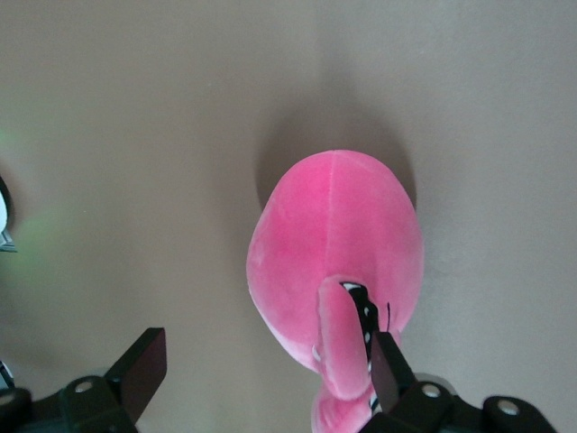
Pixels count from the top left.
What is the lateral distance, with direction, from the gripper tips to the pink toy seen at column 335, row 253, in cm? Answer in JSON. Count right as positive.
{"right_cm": 3.7}
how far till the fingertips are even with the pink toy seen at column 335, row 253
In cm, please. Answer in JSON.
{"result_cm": 4.9}
